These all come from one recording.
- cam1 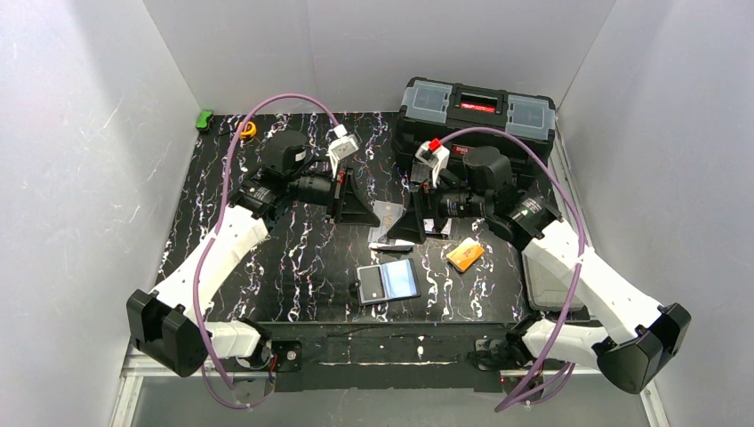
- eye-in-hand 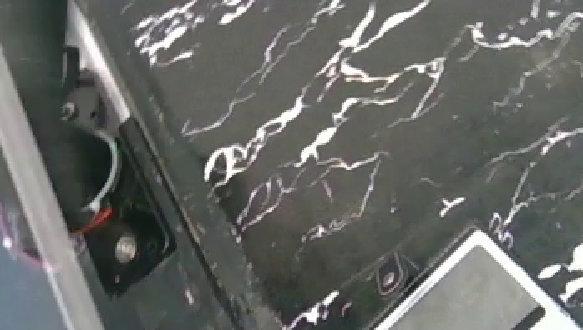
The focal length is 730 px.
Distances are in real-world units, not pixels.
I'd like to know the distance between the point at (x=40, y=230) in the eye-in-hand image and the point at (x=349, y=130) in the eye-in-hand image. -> ~35.5cm
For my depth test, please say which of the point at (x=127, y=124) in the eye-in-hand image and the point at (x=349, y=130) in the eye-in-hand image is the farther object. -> the point at (x=127, y=124) in the eye-in-hand image
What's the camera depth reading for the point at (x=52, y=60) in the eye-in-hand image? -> ~12.8cm
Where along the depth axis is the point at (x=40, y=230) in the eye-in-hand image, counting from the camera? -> ~13.4cm
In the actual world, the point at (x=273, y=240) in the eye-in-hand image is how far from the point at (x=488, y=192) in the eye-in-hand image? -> ~14.5cm
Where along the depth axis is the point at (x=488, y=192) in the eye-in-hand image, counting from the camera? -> ~41.7cm
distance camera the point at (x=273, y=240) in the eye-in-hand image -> ~48.2cm
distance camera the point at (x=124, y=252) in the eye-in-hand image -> ~54.4cm
